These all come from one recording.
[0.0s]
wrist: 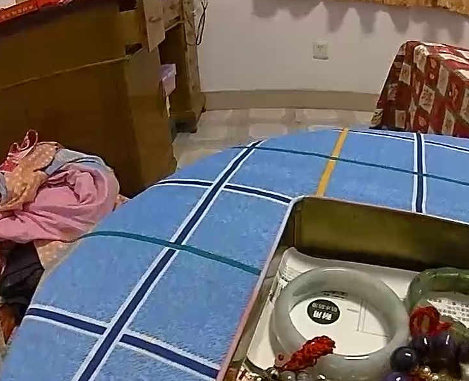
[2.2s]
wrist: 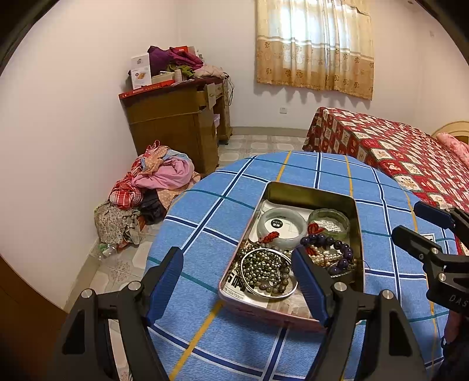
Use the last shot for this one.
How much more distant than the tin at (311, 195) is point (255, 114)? 1807mm
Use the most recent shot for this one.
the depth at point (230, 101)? 1993mm
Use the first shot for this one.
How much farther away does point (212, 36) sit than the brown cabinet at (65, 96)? 1024mm
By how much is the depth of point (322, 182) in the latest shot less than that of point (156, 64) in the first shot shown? 920mm
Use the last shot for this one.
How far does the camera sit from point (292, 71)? 1571mm
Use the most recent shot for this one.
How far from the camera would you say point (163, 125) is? 1097mm
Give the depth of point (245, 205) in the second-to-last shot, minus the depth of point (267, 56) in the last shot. -1218mm
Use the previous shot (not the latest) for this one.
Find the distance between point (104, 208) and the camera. 1067mm
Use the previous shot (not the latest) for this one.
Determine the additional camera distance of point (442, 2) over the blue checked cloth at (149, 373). 1541mm
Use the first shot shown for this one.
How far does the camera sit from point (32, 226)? 962mm
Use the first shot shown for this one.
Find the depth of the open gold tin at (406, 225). 220mm
